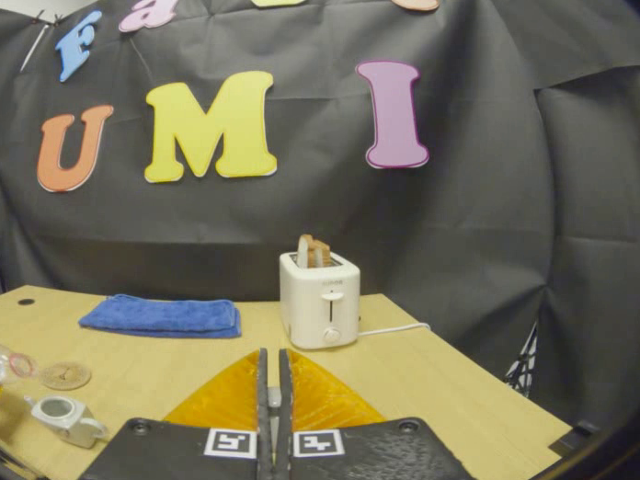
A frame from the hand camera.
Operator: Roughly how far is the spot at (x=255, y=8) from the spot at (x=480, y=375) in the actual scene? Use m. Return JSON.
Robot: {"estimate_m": 1.156}
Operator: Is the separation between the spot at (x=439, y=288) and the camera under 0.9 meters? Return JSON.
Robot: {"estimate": true}
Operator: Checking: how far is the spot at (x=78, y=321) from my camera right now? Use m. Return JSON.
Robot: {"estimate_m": 0.476}
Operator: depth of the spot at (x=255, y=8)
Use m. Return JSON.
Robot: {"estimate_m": 0.632}
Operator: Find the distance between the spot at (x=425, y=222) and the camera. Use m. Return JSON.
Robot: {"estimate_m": 0.667}
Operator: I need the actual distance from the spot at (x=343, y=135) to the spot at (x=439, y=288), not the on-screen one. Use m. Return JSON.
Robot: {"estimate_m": 0.469}
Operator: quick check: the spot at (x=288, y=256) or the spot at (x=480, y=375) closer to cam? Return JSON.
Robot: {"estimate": "spot at (x=480, y=375)"}
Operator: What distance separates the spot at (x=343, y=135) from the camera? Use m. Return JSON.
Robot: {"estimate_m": 0.638}
